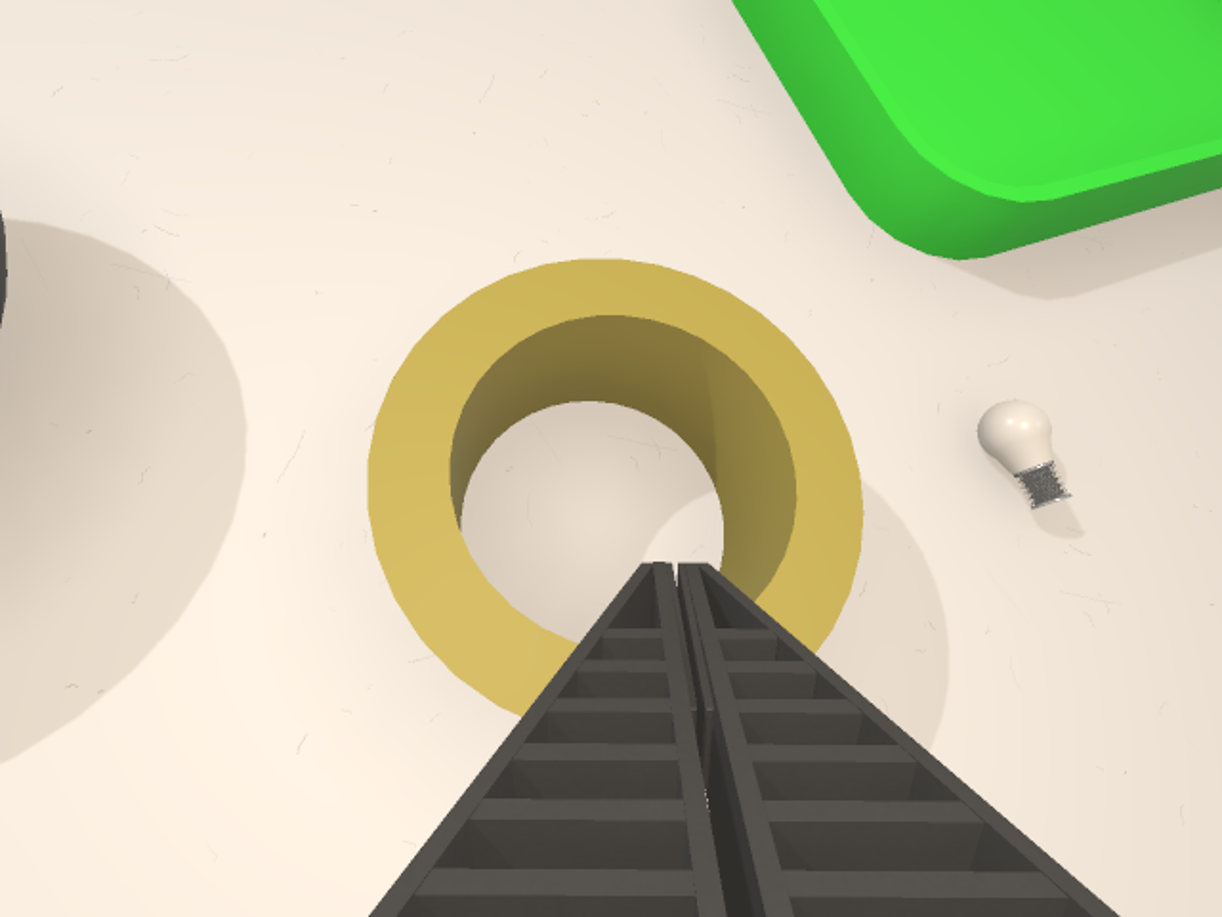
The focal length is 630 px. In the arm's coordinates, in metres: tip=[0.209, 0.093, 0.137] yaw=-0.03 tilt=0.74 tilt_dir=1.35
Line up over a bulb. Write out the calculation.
Bulb: pixel (1022, 447)
Going straight down, the gripper lands at: (599, 633)
Offset right in the picture ≈ 0.130 m
Offset up in the picture ≈ 0.057 m
Picture right, in the arm's axes = (cos(yaw), sin(yaw)) = (cos(-0.03), sin(-0.03)) = (1.000, -0.030)
Picture up, in the arm's axes = (-sin(yaw), cos(yaw)) = (0.030, 1.000)
Move = offset right × picture right + offset up × picture up = 0.130 × (1.000, -0.030) + 0.057 × (0.030, 1.000) = (0.132, 0.053) m
Target = tip + move = (0.209, 0.093) + (0.132, 0.053) = (0.341, 0.146) m
Distance to move = √(0.132² + 0.053²) = 0.142 m
Already lined up (within 0.02 m)? 0.142 ≥ 0.02, so no
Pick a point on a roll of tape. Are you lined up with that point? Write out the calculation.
Roll of tape: pixel (650, 369)
Going straight down, the gripper lands at: (599, 633)
Offset right in the picture ≈ 0.009 m
Offset up in the picture ≈ 0.067 m
Picture right, in the arm's axes = (cos(yaw), sin(yaw)) = (cos(-0.03), sin(-0.03)) = (1.000, -0.030)
Picture up, in the arm's axes = (-sin(yaw), cos(yaw)) = (0.030, 1.000)
Move = offset right × picture right + offset up × picture up = 0.009 × (1.000, -0.030) + 0.067 × (0.030, 1.000) = (0.011, 0.067) m
Target = tip + move = (0.209, 0.093) + (0.011, 0.067) = (0.220, 0.160) m
Distance to move = √(0.011² + 0.067²) = 0.068 m
Lined up (within 0.02 m)? 0.068 ≥ 0.02, so no
